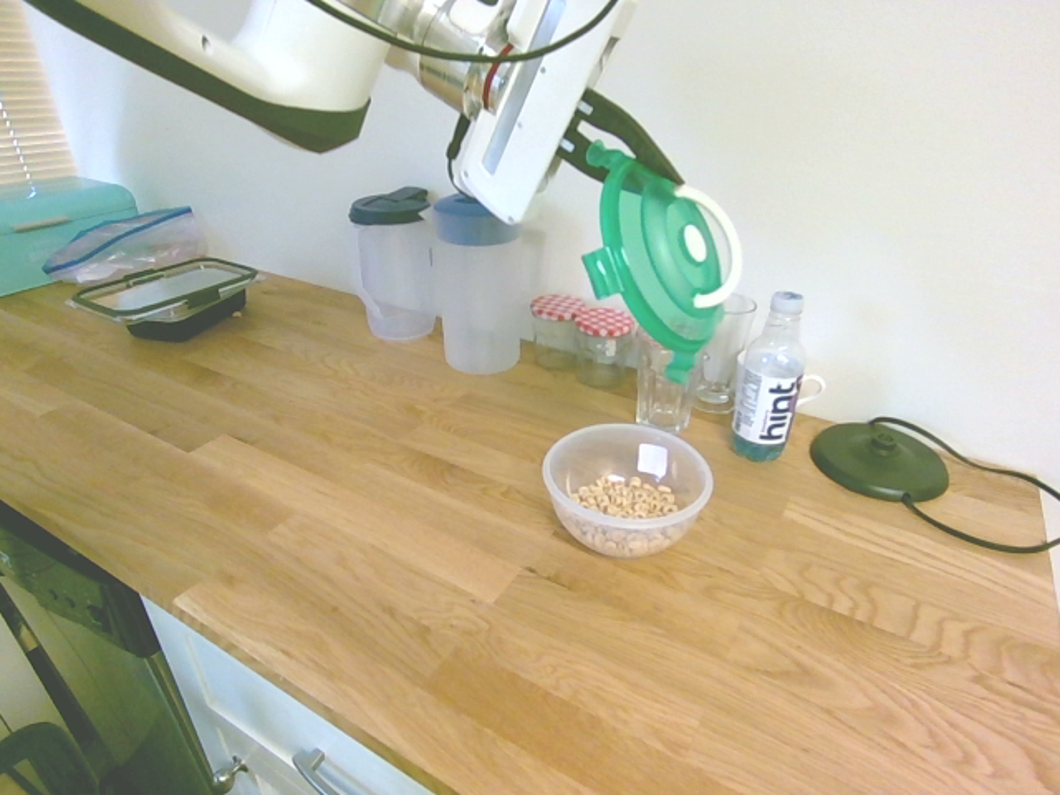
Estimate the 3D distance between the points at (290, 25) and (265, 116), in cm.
6.2
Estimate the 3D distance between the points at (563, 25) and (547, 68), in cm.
3.1
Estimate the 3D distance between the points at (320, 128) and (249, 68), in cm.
6.4
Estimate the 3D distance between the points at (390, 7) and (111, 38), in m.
0.19
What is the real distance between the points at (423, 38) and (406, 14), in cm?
2.0
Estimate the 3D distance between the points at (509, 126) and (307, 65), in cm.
15.8
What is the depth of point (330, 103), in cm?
47.4
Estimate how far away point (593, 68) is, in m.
0.51
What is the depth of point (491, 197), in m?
0.56
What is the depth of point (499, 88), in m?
0.52
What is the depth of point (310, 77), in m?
0.46
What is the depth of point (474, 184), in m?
0.56
